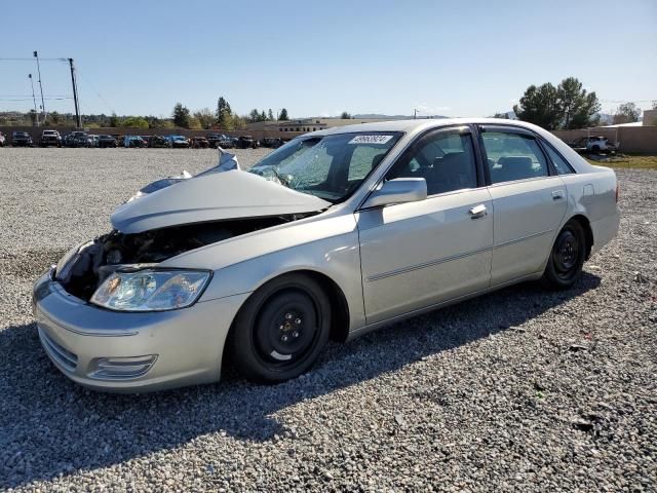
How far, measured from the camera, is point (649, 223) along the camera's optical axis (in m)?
8.27

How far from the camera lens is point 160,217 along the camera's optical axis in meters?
3.08

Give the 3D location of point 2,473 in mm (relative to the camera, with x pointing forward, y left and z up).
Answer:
(2332, 1483, -1035)

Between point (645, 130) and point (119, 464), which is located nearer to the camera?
point (119, 464)

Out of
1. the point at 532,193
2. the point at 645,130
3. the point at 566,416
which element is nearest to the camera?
the point at 566,416

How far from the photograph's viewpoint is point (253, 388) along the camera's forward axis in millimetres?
3086

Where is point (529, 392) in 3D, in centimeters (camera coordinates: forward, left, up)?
(304, -119, -87)

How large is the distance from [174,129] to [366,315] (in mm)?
65484

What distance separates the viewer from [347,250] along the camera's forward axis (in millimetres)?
3219

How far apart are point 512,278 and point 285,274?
223cm

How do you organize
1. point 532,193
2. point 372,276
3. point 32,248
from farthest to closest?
point 32,248
point 532,193
point 372,276

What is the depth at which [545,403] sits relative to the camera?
292 centimetres

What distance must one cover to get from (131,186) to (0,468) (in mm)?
12044

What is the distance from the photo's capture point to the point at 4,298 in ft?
15.3

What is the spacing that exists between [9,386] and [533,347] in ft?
11.3

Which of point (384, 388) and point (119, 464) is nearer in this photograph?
point (119, 464)

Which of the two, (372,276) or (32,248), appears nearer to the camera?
(372,276)

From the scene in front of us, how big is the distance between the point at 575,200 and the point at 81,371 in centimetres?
421

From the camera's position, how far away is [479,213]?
3.88 m

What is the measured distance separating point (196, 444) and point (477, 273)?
2.43 meters

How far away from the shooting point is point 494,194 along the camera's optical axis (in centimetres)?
405

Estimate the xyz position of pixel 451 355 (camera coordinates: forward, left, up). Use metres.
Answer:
(3.54, -0.85, -0.76)

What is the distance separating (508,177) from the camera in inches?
169
